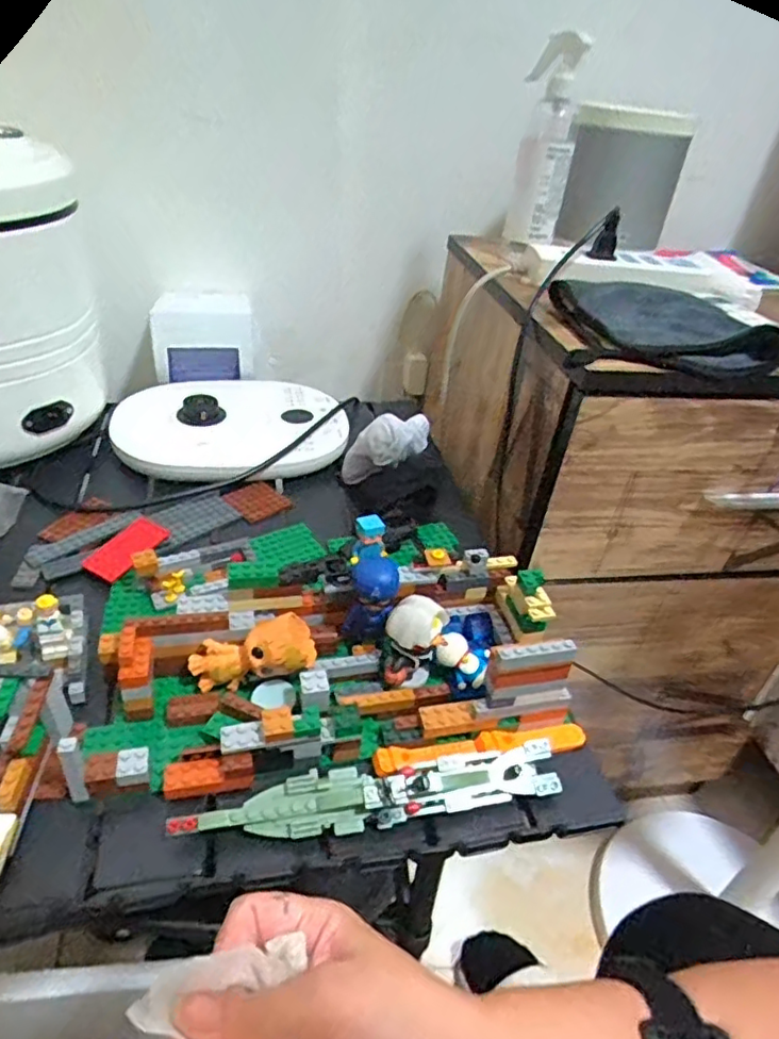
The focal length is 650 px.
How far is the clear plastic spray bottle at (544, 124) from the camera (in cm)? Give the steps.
Endpoints: (564, 30), (528, 243)
Real size ≈ 22.2 cm
Apparent size = √((564 − 528)² + (243 − 30)²) = 216 px
Distance = focal length × real size ÷ apparent size = 650 × 22.2 ÷ 216 = 66.8 cm
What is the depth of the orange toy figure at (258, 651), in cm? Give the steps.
Endpoints: (189, 672), (311, 634)
Real size ≈ 8.2 cm
Apparent size = √((311 − 189)² + (672 − 634)²) = 128 px
Distance = focal length × real size ÷ apparent size = 650 × 8.2 ÷ 128 = 41.6 cm
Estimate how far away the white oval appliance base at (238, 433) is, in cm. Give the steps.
Endpoints: (108, 435), (348, 427)
Real size ≈ 25.3 cm
Apparent size = √((348 − 108)² + (435 − 427)²) = 240 px
Distance = focal length × real size ÷ apparent size = 650 × 25.3 ÷ 240 = 68.5 cm
